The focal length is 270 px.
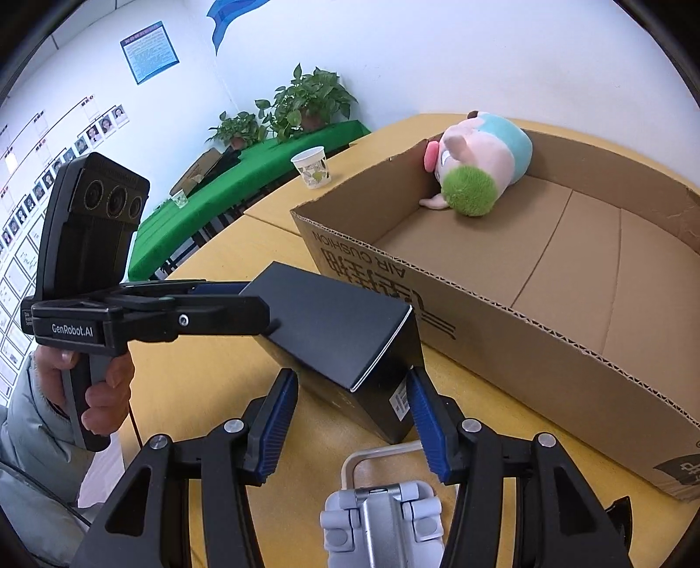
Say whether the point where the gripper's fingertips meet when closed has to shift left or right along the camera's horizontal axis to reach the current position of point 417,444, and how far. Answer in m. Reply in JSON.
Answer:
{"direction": "right", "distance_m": 0.041}

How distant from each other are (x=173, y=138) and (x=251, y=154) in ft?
3.034

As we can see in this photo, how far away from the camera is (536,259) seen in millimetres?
207

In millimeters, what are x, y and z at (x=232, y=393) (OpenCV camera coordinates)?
(-108, 84, 224)

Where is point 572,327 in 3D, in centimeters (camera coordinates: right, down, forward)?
(17.2, 1.8, 15.4)

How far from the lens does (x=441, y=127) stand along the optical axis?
1.949ft

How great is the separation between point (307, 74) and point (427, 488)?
59.02 inches

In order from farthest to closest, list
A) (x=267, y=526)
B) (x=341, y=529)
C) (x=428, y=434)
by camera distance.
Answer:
(x=267, y=526) → (x=341, y=529) → (x=428, y=434)

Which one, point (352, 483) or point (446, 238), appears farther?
point (446, 238)

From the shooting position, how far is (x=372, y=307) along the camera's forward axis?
108 millimetres

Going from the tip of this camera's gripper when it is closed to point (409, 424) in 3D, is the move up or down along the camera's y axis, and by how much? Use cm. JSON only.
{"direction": "down", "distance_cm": 3.6}

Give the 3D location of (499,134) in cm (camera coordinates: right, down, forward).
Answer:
(17.3, -19.4, 22.8)

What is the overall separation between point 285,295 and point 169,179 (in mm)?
2197

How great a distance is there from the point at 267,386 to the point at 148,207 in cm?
217.6

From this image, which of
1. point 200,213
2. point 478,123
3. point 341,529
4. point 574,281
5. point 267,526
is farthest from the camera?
point 200,213

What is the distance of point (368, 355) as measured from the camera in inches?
3.74

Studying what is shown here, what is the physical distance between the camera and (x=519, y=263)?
0.692 feet

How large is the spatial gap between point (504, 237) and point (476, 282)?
0.074 metres

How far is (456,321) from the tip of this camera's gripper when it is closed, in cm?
6.5

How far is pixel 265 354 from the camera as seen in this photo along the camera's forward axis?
24.4 cm

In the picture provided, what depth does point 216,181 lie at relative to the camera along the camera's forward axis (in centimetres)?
109.0

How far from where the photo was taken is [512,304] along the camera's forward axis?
189 mm

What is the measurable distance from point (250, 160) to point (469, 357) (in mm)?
1322

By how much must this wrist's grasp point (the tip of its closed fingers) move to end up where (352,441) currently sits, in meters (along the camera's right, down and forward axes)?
(0.001, 0.056, 0.036)

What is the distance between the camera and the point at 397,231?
297 millimetres

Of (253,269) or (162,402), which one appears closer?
(162,402)

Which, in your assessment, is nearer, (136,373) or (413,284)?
(413,284)
